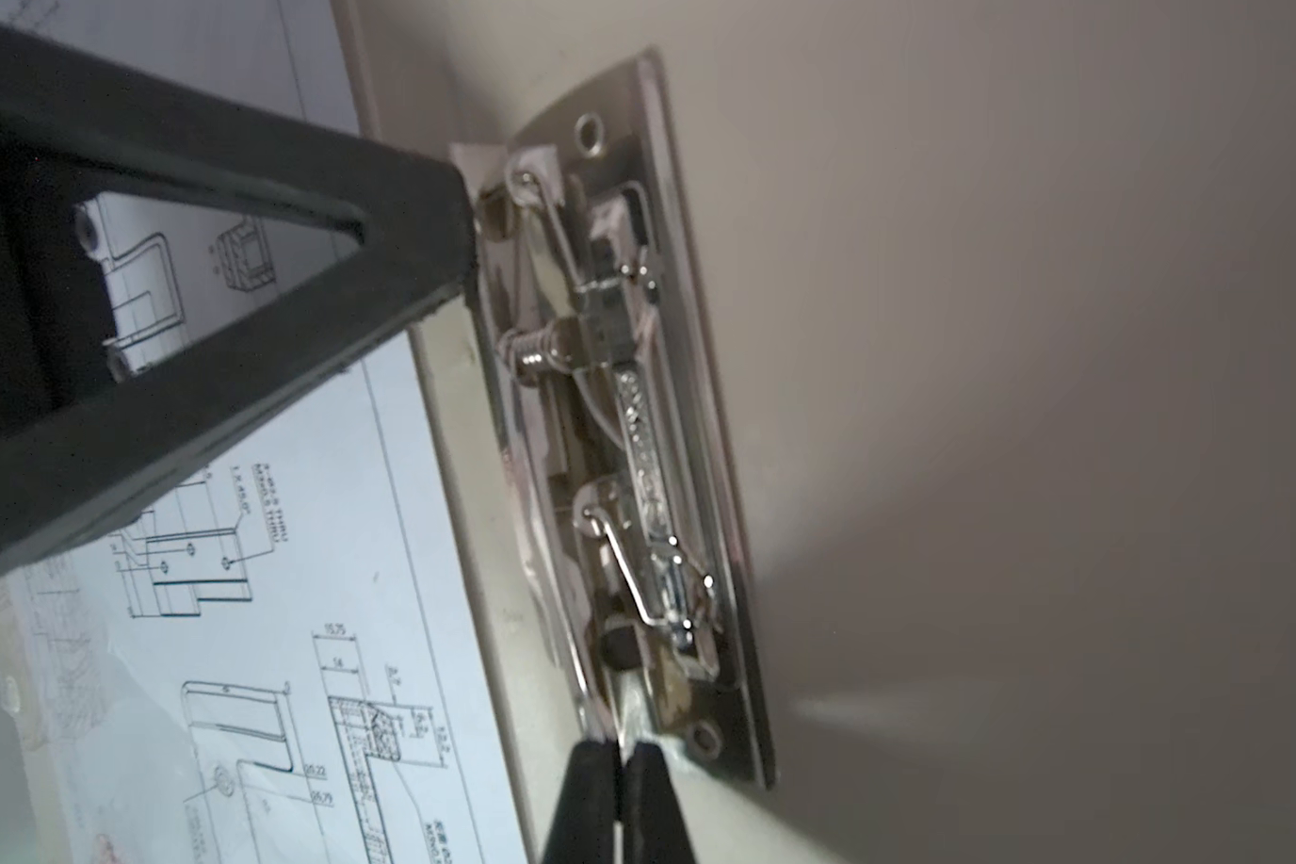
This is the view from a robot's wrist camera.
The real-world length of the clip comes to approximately 92 mm.
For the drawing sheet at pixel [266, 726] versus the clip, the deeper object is the drawing sheet.
